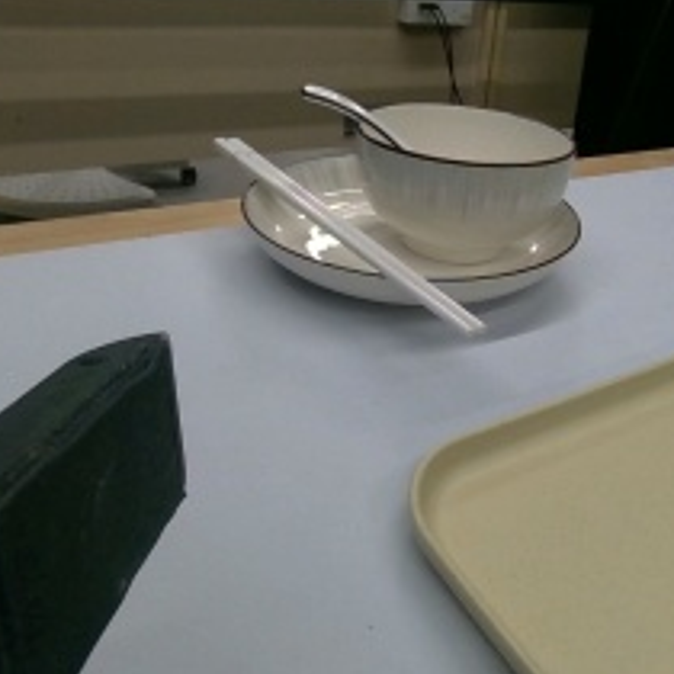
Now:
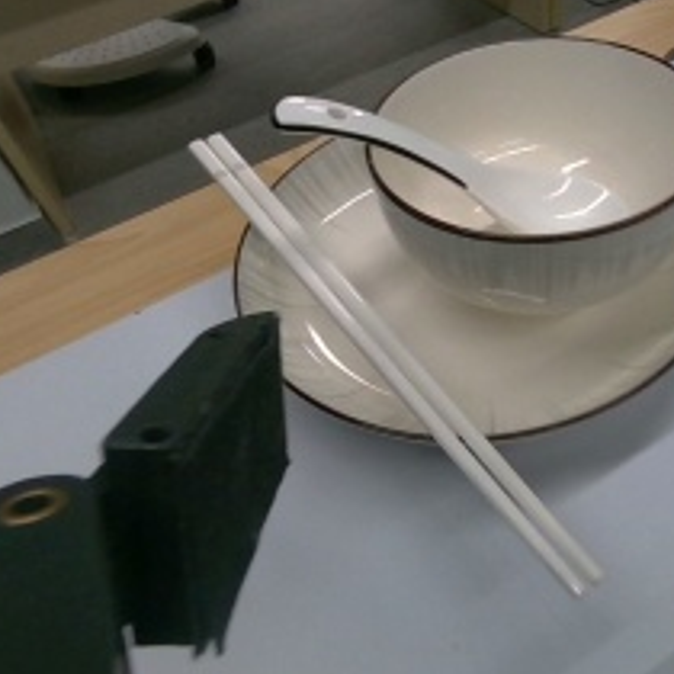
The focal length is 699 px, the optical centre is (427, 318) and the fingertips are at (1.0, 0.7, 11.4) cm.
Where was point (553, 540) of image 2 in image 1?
[458, 317]
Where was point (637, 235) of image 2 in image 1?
[522, 179]
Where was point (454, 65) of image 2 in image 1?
[416, 110]
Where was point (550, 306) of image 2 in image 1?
[464, 228]
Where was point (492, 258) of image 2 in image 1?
[432, 179]
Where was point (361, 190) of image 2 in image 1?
[333, 192]
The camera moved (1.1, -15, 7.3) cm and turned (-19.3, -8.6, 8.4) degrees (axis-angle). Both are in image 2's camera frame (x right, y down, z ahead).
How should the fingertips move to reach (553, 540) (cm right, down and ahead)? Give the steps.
In image 1: (458, 317)
Lens distortion: small
With the camera's turn undone = (458, 317) rotated by (19.3, 8.6, -8.4) degrees = (552, 57)
Shift in y = 57 − 540 = -483 px
Pixels from centre = 57 − 318 = -261 px
Depth = (focal length × move down − pixels from centre × move ahead) / shift = (699 × (-15) − (-261) × 7.3) / (-483) = (-10485 − (-1905.3)) / (-483) = -8579.7 / (-483) = 17.8 cm
Right of the camera = (x − centre x) × depth / focal length = (553 − 427) × 17.8 / 699 = 3.2 cm
Down from the camera = (y − centre y) × depth / focal length = (540 − 318) × 17.8 / 699 = 5.7 cm
Offset = (right, down, depth) − fingertips = (3.2, 5.7, 17.8) − (1.0, 0.7, 11.4) = (2.2, 5.0, 6.4) cm
If I closed now, would that point be between the fingertips? no
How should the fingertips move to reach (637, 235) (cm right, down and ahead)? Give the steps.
In image 1: (522, 179)
Lens distortion: small
With the camera's turn undone = (522, 179) rotated by (19.3, 8.6, -8.4) degrees = (610, -128)
Shift in y = -128 − 235 = -363 px
Pixels from centre = -128 − 318 = -446 px
Depth = (focal length × move down − pixels from centre × move ahead) / shift = (699 × (-15) − (-446) × 7.3) / (-363) = (-10485 − (-3255.8)) / (-363) = -7229.2 / (-363) = 19.9 cm
Right of the camera = (x − centre x) × depth / focal length = (637 − 427) × 19.9 / 699 = 6.0 cm
Down from the camera = (y − centre y) × depth / focal length = (235 − 318) × 19.9 / 699 = -2.4 cm
Offset = (right, down, depth) − fingertips = (6.0, -2.4, 19.9) − (1.0, 0.7, 11.4) = (5.0, -3.1, 8.5) cm
If I closed now, would that point be between the fingertips? no
